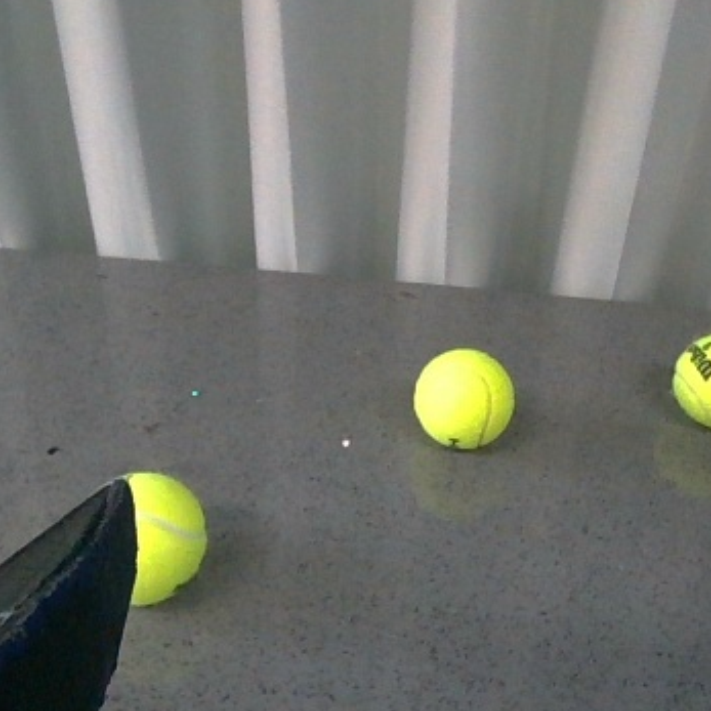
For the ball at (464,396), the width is 6.5 cm.
